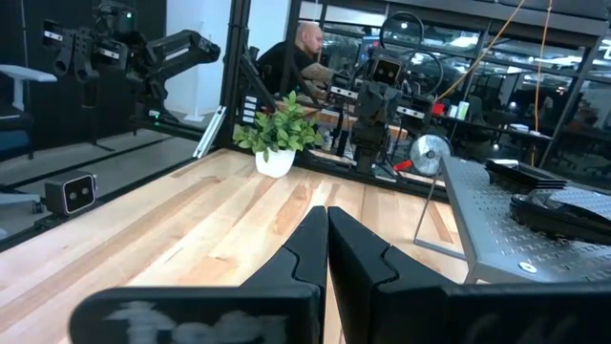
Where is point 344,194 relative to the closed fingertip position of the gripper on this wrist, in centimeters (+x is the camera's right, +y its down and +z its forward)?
(7.4, 3.1, 54.7)

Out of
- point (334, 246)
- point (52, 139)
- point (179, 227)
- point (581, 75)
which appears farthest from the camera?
point (581, 75)

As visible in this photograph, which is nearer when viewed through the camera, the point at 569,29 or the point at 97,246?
the point at 97,246

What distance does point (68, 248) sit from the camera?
13.66 inches

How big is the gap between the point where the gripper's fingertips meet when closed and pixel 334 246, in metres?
0.020

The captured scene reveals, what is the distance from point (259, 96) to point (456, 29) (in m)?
4.544

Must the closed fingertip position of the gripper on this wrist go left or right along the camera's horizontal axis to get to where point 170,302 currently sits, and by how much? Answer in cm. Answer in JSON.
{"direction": "left", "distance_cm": 2.5}

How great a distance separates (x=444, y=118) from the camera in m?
3.690

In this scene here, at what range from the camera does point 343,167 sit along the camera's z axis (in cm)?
77.2

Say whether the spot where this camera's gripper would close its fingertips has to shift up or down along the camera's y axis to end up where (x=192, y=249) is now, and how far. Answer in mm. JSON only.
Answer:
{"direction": "down", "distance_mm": 80}

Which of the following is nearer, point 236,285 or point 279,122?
point 236,285

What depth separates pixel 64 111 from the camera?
8.557ft

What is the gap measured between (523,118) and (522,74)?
577mm

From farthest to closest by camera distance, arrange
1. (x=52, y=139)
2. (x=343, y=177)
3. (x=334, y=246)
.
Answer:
(x=52, y=139) > (x=343, y=177) > (x=334, y=246)

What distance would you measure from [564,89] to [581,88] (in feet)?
0.631

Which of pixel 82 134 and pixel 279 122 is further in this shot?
pixel 82 134

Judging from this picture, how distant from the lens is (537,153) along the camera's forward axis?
13.806 ft

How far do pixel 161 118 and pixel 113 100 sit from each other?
267.9cm

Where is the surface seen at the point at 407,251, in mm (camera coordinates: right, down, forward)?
(160, 125, 480)

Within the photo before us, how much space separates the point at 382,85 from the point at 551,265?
0.409m

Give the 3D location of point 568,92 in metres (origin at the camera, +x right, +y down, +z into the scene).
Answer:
(3.433, -1.017, 3.981)

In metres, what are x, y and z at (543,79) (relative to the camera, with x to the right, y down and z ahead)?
(3.110, -1.178, 3.978)

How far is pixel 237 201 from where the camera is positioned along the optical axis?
53.6 centimetres

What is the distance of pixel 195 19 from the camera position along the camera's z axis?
141.68 inches

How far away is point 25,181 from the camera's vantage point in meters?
2.110

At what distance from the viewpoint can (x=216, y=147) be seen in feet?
2.604

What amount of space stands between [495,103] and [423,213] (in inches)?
169.91
